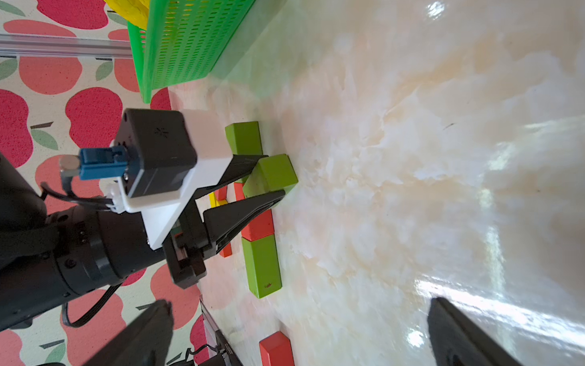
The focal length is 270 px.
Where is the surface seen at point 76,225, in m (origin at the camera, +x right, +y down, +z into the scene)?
(-0.150, 0.027, 0.192)

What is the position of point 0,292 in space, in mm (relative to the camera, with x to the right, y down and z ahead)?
(-179, 62, 172)

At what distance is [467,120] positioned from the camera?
11.9cm

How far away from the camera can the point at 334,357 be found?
0.249 metres

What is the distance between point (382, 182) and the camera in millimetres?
166

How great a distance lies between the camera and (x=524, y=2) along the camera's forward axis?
94mm

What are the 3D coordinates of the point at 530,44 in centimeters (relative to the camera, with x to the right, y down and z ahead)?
(9.0, -4.9, 9.6)

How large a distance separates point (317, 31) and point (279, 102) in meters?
0.075

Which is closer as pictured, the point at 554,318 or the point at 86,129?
the point at 554,318

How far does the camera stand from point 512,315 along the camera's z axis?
0.120m

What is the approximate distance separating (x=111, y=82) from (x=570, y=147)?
95.9 cm

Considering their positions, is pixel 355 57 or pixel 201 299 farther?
pixel 201 299

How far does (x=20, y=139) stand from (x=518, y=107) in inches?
37.84

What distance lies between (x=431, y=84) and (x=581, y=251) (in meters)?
0.083

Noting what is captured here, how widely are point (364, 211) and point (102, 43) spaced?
89.1 cm

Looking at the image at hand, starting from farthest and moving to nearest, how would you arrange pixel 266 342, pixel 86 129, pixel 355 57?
pixel 86 129, pixel 266 342, pixel 355 57

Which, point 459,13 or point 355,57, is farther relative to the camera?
point 355,57

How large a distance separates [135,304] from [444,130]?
2.984ft

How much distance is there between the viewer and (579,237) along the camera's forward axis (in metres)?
0.097

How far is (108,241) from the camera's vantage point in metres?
0.196

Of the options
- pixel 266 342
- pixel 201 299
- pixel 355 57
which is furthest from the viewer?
pixel 201 299

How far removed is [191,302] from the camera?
86.6cm

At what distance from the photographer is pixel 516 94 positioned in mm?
103
